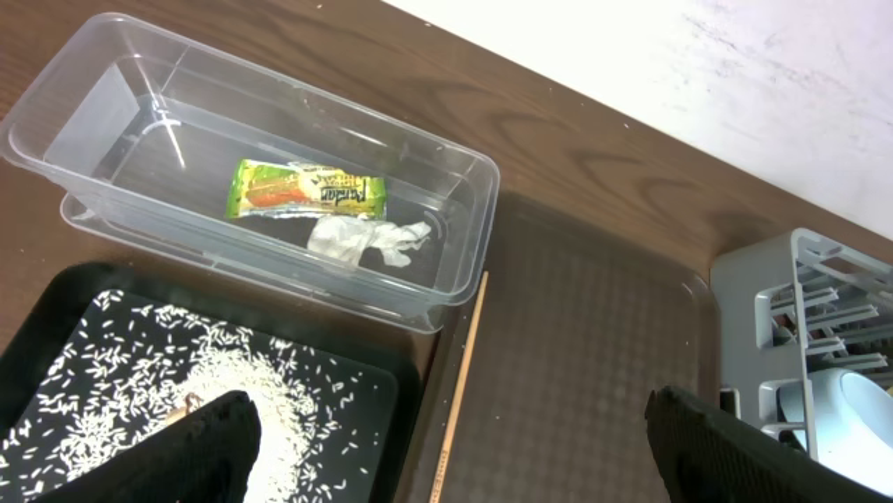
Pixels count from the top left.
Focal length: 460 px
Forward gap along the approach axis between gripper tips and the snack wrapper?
32.1 centimeters
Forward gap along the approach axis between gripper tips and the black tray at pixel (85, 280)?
22.8 centimeters
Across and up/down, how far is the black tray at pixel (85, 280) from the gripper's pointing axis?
27.9 centimeters left / 9.9 centimeters down
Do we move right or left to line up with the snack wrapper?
Left
